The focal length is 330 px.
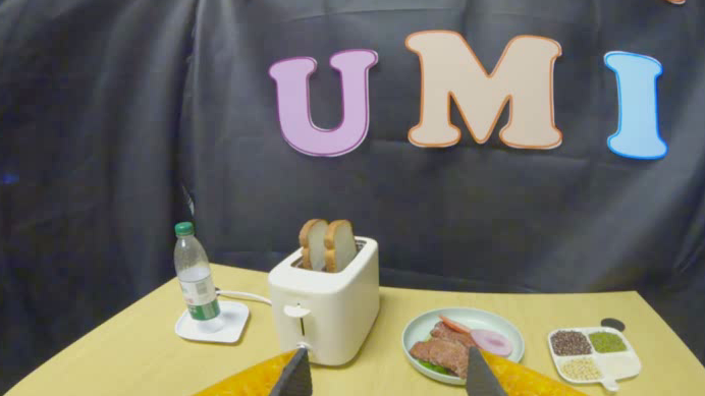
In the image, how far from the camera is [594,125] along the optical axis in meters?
0.595

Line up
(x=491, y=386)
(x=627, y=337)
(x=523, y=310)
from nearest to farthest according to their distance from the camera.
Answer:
(x=491, y=386)
(x=627, y=337)
(x=523, y=310)

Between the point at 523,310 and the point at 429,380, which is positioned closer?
the point at 429,380

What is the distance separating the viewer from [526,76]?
2.075 ft

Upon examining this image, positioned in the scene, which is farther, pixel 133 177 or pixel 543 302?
pixel 133 177

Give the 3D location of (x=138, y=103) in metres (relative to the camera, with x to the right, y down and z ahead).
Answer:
(-0.667, -0.342, 0.827)

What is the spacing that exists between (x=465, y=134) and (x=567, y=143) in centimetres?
24.0

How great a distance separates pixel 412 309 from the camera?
62.5cm

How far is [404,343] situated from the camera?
0.482 m

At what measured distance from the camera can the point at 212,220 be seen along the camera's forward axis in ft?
3.193

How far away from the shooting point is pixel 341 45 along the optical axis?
76.6cm

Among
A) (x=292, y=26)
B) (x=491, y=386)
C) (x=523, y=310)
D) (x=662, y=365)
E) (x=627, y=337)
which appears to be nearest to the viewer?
(x=491, y=386)

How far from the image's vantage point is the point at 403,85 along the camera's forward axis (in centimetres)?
73.1

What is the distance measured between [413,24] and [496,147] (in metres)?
0.399

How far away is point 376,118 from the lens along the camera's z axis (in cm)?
76.6

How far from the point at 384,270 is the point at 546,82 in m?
0.657

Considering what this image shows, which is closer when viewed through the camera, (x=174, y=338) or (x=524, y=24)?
(x=174, y=338)

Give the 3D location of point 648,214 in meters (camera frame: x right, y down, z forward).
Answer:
(0.697, 0.027, 0.563)

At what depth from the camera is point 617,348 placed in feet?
1.230

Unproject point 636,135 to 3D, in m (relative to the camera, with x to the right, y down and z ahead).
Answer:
(0.644, -0.188, 0.554)

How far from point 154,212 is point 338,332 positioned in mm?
785

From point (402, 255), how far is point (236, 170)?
1.748ft

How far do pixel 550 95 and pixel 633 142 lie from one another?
0.240 meters
